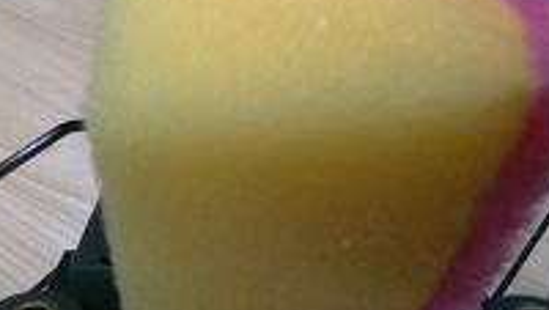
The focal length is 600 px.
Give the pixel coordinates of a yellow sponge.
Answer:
(308, 187)

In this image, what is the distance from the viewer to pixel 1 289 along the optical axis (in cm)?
18.1

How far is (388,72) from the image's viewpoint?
0.126ft

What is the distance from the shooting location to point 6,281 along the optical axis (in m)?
0.18

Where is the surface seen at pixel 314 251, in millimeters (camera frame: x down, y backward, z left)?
(7, -45, -3)

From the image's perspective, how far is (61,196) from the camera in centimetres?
20.7

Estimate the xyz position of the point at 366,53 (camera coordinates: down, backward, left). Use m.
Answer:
(-0.006, -0.039, -0.006)

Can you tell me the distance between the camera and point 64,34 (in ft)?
0.87

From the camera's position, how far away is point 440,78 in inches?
1.49

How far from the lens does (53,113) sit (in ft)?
0.77

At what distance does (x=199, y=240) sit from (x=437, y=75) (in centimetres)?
2.0

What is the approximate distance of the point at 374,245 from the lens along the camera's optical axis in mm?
45
